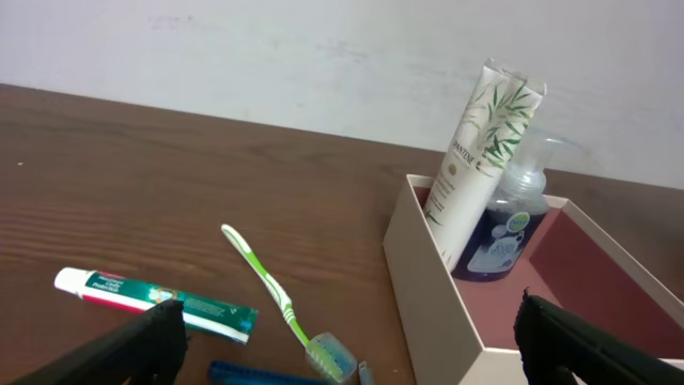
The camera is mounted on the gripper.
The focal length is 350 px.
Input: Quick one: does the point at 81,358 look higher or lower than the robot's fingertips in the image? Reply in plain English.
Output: In the image, the point at 81,358 appears lower than the robot's fingertips.
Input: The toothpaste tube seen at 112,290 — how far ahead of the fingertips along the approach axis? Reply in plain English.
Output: The axial distance from the jaws to the toothpaste tube seen at 112,290 is 12.3 centimetres.
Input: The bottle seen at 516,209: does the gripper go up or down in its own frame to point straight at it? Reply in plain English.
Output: In the gripper's frame, pointing straight at the bottle seen at 516,209 requires the gripper to move down.
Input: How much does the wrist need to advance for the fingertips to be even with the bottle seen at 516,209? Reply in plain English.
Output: The approach-axis offset between the TCP and the bottle seen at 516,209 is 20.9 centimetres.
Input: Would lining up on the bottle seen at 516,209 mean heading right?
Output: yes
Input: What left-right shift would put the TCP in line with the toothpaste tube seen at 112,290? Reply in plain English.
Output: The lateral move that lines the hand up with the toothpaste tube seen at 112,290 is 16.9 centimetres left.
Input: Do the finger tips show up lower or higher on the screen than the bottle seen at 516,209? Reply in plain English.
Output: The finger tips are lower in the image.
